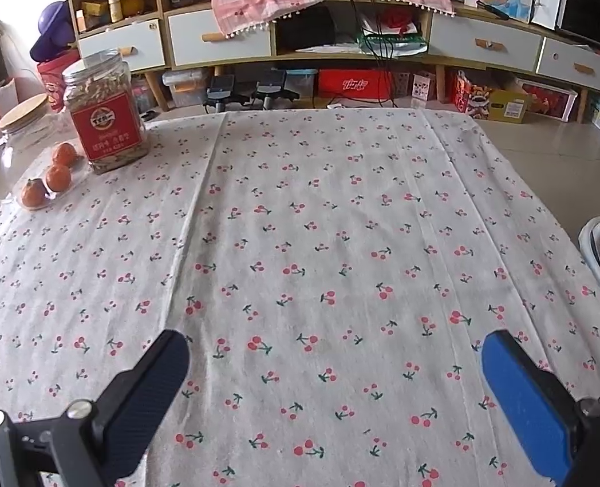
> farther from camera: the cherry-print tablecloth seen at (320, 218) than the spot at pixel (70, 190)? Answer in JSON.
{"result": false}
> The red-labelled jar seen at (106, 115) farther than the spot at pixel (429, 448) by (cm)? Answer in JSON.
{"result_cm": 18.5}
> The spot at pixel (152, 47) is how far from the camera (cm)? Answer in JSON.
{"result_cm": 104.3}
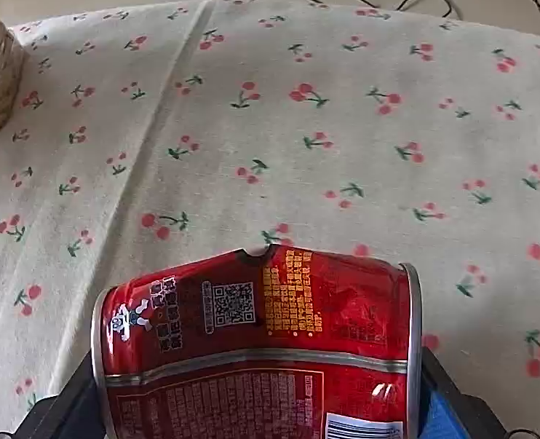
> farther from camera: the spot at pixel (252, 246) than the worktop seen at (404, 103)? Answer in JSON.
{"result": false}
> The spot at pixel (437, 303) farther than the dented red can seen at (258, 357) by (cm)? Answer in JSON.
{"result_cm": 5.2}
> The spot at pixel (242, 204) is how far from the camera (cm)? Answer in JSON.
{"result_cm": 18.0}
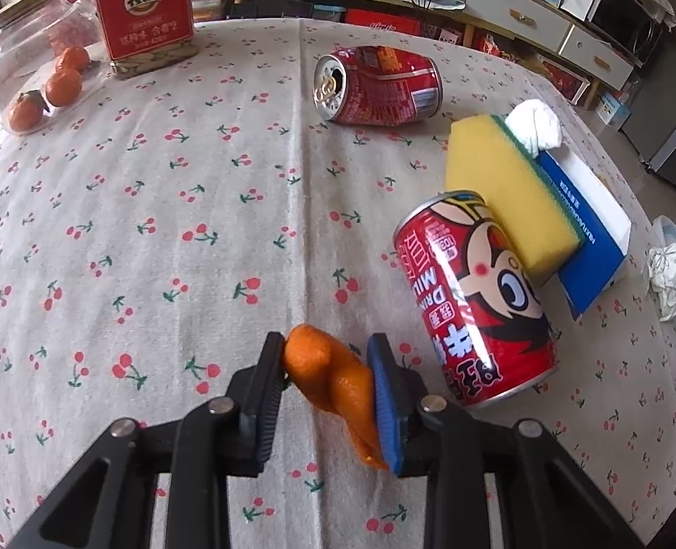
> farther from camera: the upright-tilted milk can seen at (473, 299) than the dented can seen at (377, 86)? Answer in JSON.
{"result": false}
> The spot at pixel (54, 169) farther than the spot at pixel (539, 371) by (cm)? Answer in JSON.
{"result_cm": 5.9}
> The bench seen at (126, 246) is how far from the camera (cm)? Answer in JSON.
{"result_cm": 14.5}
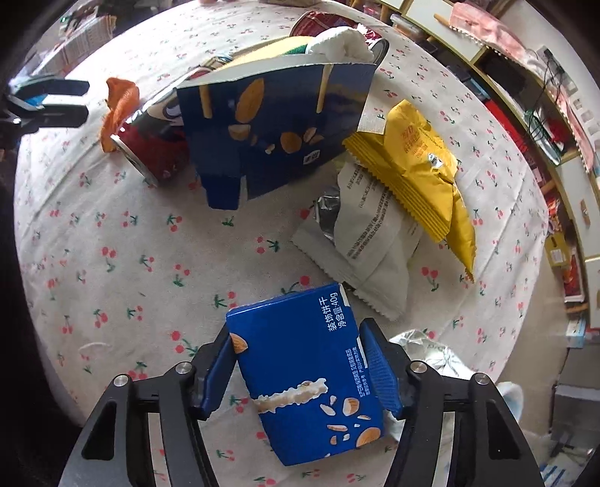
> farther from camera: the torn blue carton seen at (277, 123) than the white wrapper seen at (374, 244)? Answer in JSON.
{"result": false}
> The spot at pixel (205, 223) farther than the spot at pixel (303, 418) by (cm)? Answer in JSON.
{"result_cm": 3.1}
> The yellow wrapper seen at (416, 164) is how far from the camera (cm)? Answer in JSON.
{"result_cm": 11.4}
